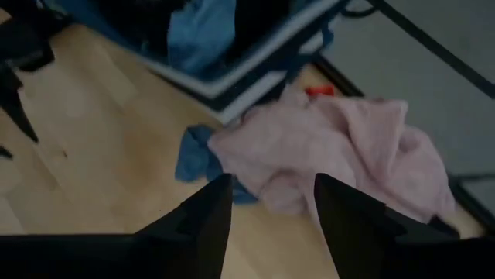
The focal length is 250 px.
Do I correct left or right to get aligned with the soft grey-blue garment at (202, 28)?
left
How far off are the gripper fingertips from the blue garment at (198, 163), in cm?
34.5 centimetres
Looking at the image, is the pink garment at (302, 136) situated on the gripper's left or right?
right
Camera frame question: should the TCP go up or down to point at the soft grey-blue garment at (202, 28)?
up
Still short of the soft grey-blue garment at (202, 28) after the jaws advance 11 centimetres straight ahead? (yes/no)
yes
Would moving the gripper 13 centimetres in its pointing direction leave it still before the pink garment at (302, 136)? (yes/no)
yes
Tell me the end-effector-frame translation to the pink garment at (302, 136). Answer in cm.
right 6.7 centimetres / down 7.2 centimetres / forward 26.0 centimetres
